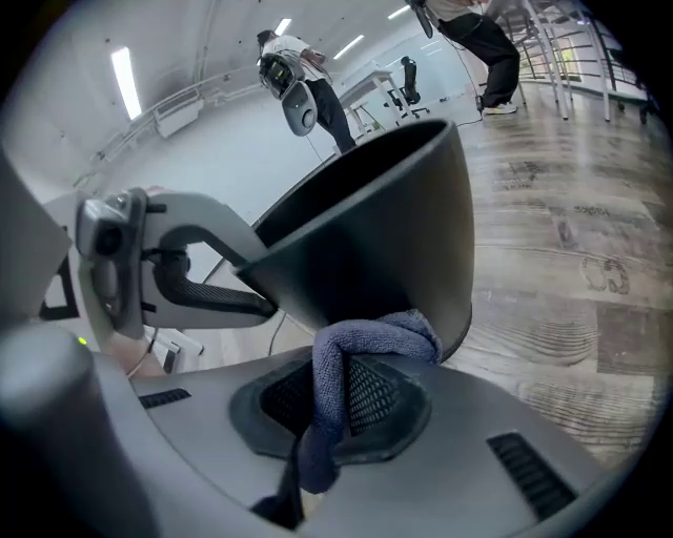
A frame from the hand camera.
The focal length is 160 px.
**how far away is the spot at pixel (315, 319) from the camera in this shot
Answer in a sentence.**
Seen from the camera, the spot at pixel (315, 319) lies at a depth of 10.6 centimeters.

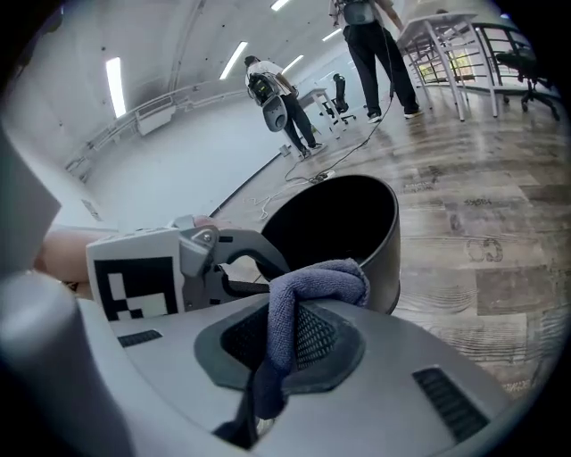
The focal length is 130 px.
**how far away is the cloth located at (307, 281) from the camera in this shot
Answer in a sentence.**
Seen from the camera, the cloth located at (307, 281) lies at a depth of 9.0 centimeters.

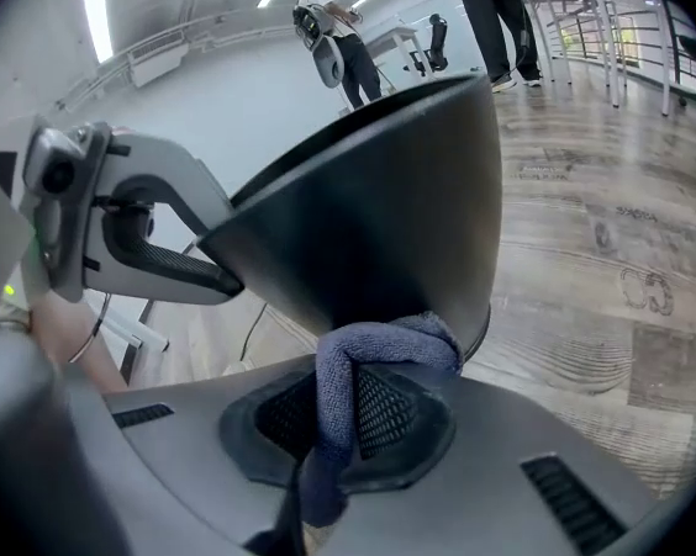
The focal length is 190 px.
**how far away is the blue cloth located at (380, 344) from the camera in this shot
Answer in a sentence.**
Seen from the camera, the blue cloth located at (380, 344) lies at a depth of 9.3 centimeters.

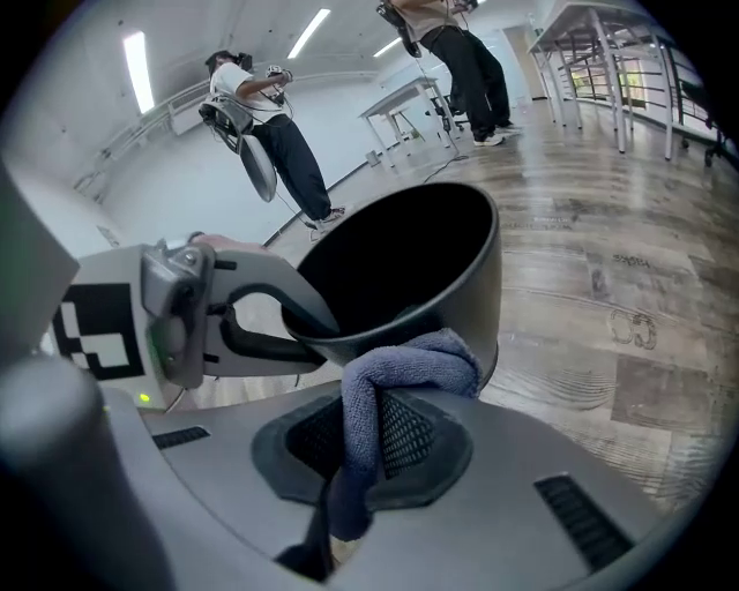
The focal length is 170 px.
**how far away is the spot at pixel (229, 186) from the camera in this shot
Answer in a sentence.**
Seen from the camera, the spot at pixel (229, 186) lies at a depth of 230.0 centimeters.

